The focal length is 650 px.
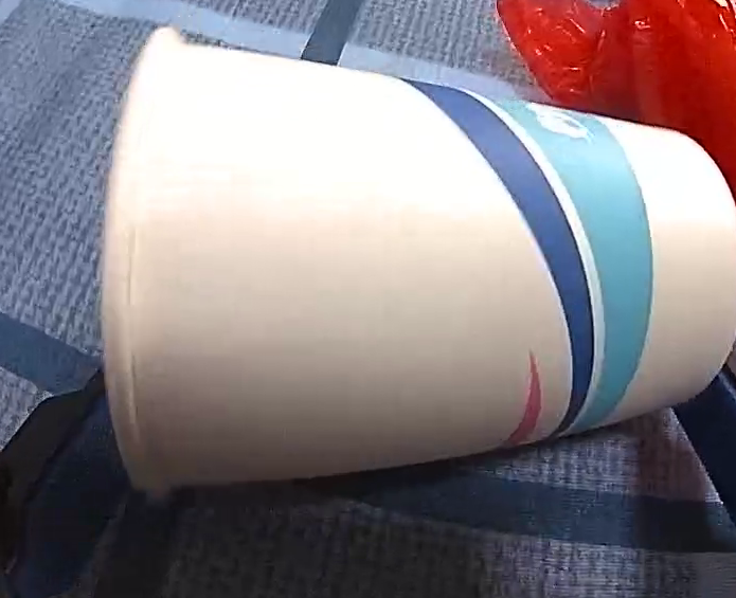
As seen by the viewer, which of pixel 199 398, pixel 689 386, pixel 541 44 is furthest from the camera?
pixel 541 44

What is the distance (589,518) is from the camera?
0.114m

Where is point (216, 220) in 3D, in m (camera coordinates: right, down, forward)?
(-0.016, -0.008, 0.066)

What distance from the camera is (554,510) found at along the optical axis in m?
0.115

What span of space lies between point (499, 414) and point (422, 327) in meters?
0.019

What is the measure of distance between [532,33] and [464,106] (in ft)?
0.278

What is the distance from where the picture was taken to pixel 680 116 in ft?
0.413

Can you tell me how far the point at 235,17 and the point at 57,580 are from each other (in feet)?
0.502

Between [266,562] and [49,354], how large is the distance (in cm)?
5.8

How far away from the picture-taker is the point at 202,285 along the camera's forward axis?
66mm

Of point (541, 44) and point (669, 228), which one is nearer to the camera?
point (669, 228)

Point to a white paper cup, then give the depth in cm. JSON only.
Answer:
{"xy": [418, 274], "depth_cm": 7.3}

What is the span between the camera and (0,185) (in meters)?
0.137

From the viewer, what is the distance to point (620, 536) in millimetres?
112

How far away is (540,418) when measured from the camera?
0.292ft

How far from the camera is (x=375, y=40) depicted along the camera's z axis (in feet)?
0.564

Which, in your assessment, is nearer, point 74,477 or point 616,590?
point 74,477

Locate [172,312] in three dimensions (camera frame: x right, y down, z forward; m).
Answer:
(-0.020, 0.002, 0.066)
